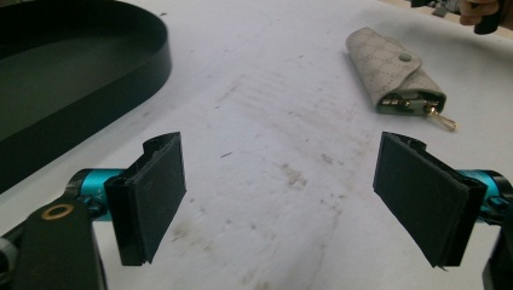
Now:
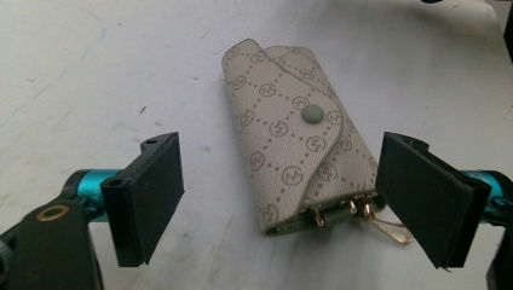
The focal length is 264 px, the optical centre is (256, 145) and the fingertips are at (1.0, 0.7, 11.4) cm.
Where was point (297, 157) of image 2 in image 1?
[398, 70]
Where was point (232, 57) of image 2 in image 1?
[355, 35]
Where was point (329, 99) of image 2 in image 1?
[413, 54]
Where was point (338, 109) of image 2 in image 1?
[418, 58]
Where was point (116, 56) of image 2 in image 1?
[281, 33]
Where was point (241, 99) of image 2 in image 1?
[363, 51]
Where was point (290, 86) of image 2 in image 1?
[392, 47]
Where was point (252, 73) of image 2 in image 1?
[369, 41]
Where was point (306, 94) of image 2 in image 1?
[401, 51]
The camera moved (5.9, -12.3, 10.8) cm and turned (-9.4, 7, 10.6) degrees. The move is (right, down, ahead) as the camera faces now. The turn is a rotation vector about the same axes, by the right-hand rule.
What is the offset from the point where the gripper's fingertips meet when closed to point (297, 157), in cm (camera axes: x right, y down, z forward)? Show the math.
Same point in image 1: (398, 70)
Lens distortion: small
With the camera's turn undone = (398, 70) rotated by (9.4, -7, -10.6) degrees = (347, 3)
Parallax in y = 3 - 157 = -154 px
Pixels from centre = 3 - 145 = -142 px
Depth = (focal length * move down - pixels from centre * move ahead) / parallax = (264 * (-12.3) - (-142) * 10.8) / (-154) = (-3247.2 - (-1533.6)) / (-154) = -1713.6 / (-154) = 11.1 cm
Right of the camera = (x - centre x) * depth / focal length = (297 - 256) * 11.1 / 264 = 1.7 cm
Down from the camera = (y - centre y) * depth / focal length = (157 - 145) * 11.1 / 264 = 0.5 cm
Offset = (right, down, depth) - fingertips = (1.7, 0.5, 11.1) - (1.0, 0.7, 11.4) = (0.7, -0.2, -0.3) cm
Between the fingers? yes
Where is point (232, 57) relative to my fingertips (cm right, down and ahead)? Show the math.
Same point in image 1: (355, 35)
Lens distortion: small
With the camera's turn undone = (355, 35) rotated by (9.4, -7, -10.6) degrees = (300, -30)
Parallax in y = -30 - 57 = -87 px
Pixels from centre = -30 - 145 = -175 px
Depth = (focal length * move down - pixels from centre * move ahead) / parallax = (264 * (-12.3) - (-175) * 10.8) / (-87) = (-3247.2 - (-1890)) / (-87) = -1357.2 / (-87) = 15.6 cm
Right of the camera = (x - centre x) * depth / focal length = (232 - 256) * 15.6 / 264 = -1.4 cm
Down from the camera = (y - centre y) * depth / focal length = (57 - 145) * 15.6 / 264 = -5.2 cm
Offset = (right, down, depth) - fingertips = (-1.4, -5.2, 15.6) - (1.0, 0.7, 11.4) = (-2.4, -5.9, 4.2) cm
Between the fingers? no
